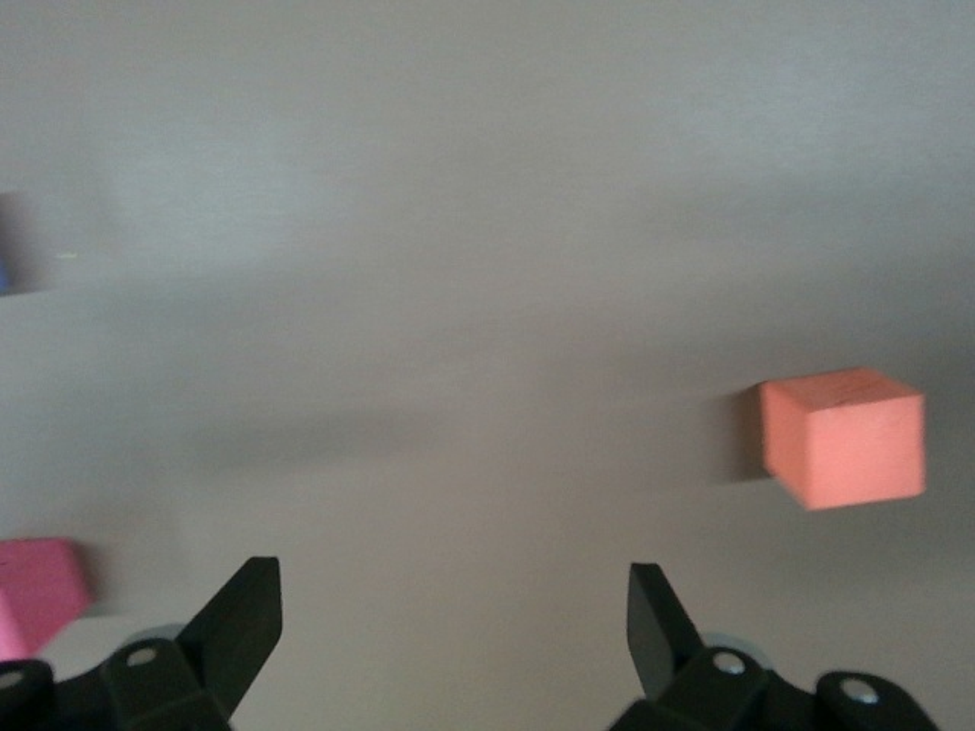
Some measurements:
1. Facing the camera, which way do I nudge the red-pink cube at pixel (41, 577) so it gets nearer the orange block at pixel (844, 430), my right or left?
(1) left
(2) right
1
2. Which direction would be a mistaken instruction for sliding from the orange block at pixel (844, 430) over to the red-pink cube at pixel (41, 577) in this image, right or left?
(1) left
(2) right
2
